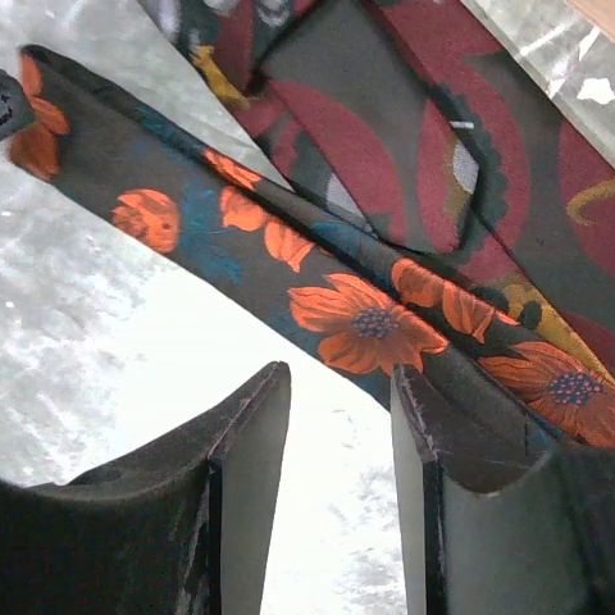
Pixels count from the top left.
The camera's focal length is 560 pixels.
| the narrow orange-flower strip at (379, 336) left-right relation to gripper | right |
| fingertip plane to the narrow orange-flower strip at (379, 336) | 15 mm |
